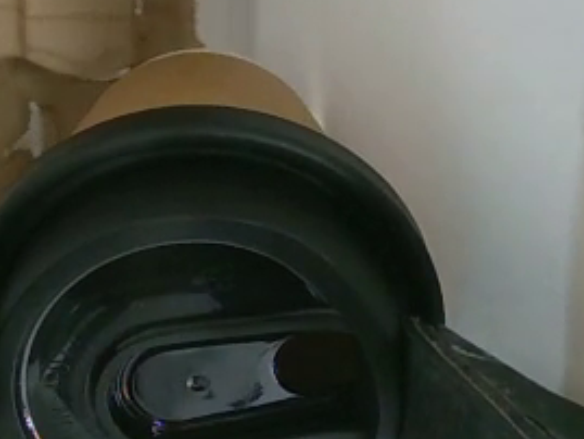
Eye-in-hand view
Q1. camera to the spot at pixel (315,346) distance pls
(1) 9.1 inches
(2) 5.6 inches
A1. 2

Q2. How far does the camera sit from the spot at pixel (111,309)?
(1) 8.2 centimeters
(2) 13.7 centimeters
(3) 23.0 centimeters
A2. 2

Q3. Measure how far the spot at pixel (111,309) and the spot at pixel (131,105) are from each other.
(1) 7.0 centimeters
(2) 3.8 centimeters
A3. 2

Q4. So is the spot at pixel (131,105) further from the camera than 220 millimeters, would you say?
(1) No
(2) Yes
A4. 1

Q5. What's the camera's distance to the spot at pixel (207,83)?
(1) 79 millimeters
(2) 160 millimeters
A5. 2

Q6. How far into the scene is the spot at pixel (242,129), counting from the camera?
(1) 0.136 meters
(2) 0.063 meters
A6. 1

